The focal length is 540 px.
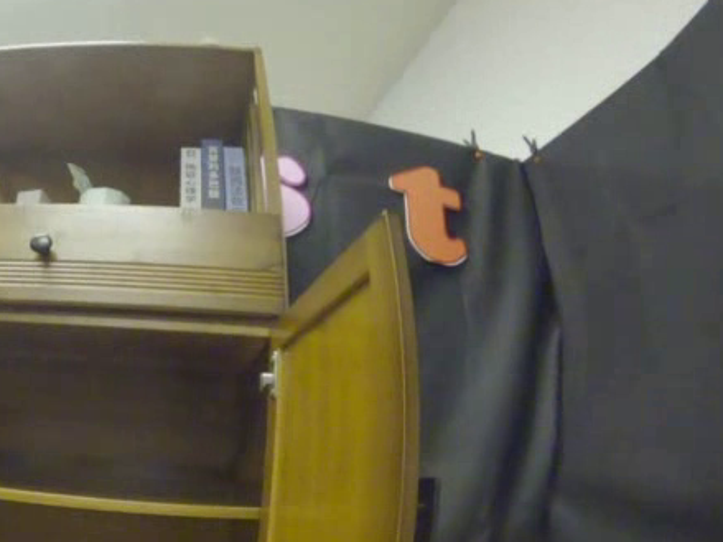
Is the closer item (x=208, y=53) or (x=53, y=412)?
(x=53, y=412)

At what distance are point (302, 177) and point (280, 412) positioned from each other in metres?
0.857

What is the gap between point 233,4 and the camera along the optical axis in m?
2.134

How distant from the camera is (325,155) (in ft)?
4.440

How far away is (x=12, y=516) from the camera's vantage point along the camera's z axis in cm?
66.9

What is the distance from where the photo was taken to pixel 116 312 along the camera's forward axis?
1.829 feet

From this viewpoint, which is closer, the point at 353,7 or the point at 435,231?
the point at 435,231

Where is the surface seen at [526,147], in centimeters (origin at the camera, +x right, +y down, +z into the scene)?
(59.0, -47.0, 168.7)

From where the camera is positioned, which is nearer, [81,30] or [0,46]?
[0,46]

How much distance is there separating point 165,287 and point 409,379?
373mm

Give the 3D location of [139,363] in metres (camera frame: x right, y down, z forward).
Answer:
(-0.355, 0.167, 0.778)

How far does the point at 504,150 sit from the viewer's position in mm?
1784

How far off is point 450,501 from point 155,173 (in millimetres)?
1023

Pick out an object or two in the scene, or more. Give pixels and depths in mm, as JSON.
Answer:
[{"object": "cabinet", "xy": [65, 261], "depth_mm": 556}]

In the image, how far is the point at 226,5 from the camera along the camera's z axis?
213.1cm

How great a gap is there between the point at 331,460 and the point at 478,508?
2.619 ft

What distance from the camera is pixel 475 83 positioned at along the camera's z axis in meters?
2.040

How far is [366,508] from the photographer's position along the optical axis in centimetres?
32.3
